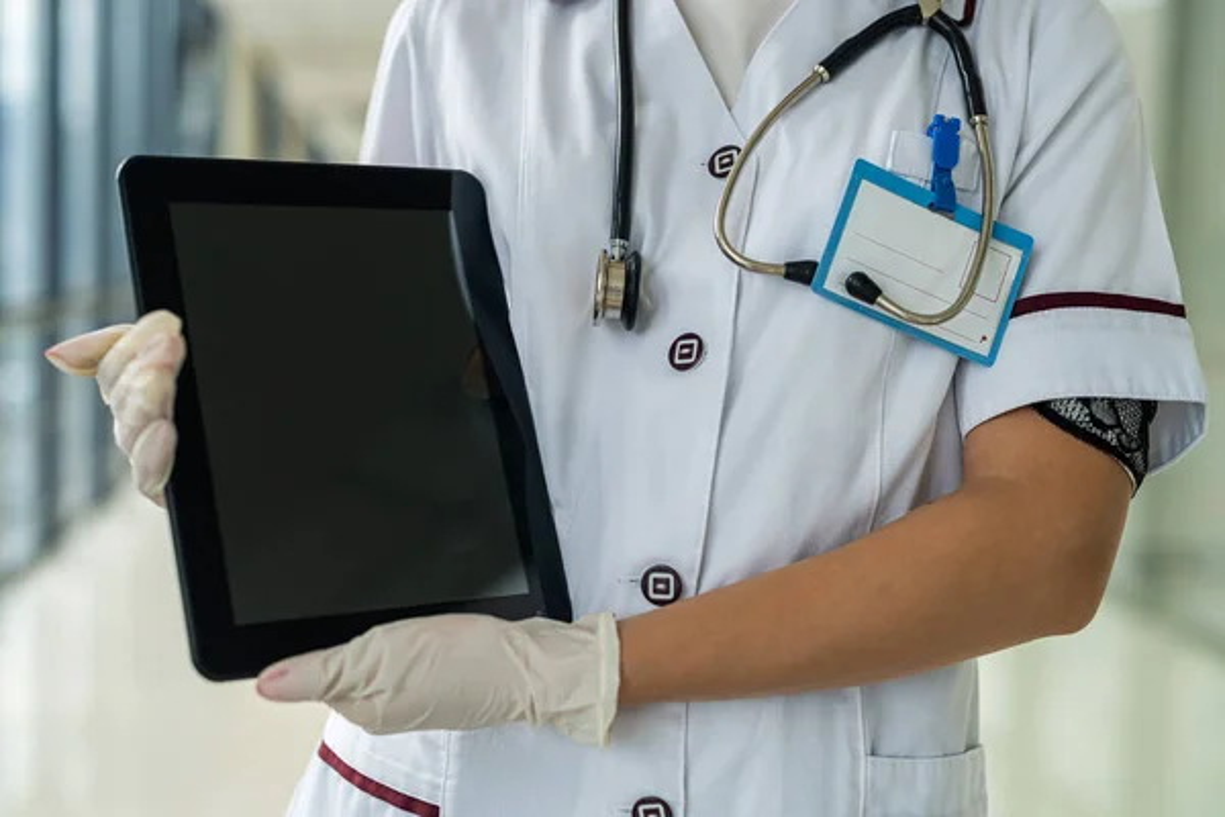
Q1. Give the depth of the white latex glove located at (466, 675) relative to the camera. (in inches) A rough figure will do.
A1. Approximately 37 inches

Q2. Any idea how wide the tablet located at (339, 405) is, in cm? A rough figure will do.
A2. Approximately 17 centimetres

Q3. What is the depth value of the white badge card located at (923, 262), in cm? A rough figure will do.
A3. Approximately 98 centimetres

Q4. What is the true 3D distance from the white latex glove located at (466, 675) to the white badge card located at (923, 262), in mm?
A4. Approximately 307 millimetres

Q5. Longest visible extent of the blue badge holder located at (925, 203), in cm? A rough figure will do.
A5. Approximately 10 centimetres

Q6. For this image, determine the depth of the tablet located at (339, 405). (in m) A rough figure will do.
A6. Approximately 0.96 metres

